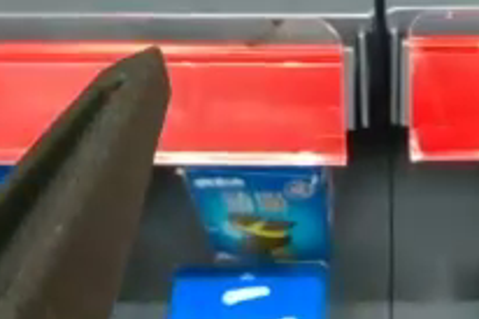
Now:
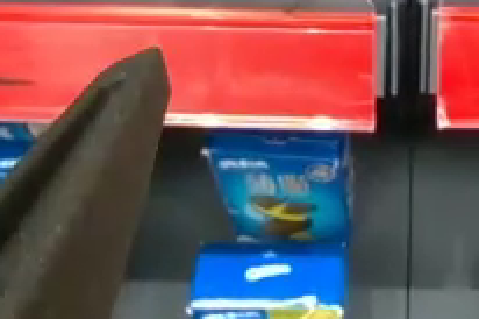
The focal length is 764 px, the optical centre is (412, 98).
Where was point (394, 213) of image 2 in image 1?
[375, 225]
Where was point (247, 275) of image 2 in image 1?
[224, 299]
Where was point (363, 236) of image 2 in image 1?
[345, 249]
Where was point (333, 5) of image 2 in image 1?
[298, 38]
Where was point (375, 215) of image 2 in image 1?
[356, 228]
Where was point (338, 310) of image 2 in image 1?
out of view
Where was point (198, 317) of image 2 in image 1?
out of view
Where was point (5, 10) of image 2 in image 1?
out of view
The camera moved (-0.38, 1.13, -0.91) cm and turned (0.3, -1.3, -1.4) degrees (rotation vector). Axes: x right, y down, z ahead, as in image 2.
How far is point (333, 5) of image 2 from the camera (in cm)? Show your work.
In image 1: (298, 38)
Lens distortion: small
Corrected for the turn = (298, 38) rotated by (-0.3, 1.3, 1.4) degrees = (317, 40)
Disparity in y = 40 - 5 = 35 px
Pixels from centre = 40 - 98 = -58 px
Depth = (focal length * move down - pixels from centre * move ahead) / disparity = (764 * 1.13 - (-58) * (-0.91)) / 35 = (863.32 - 52.78) / 35 = 810.54 / 35 = 23.2 cm
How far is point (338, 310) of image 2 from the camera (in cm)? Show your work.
In image 1: out of view, so can't triangulate
Depth by eye ~ 46.8 cm
